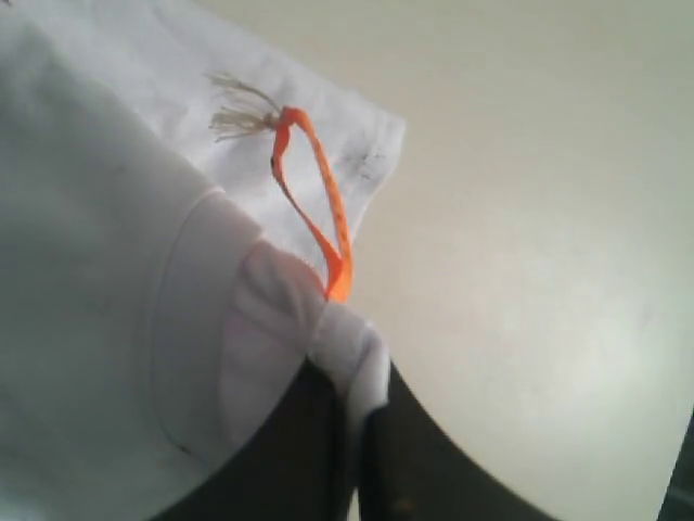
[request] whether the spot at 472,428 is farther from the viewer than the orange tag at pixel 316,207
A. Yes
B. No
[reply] A.
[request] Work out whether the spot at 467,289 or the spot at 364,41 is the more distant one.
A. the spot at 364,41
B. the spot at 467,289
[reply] B.
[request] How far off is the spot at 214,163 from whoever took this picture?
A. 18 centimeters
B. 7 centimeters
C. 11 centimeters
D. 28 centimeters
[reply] D.
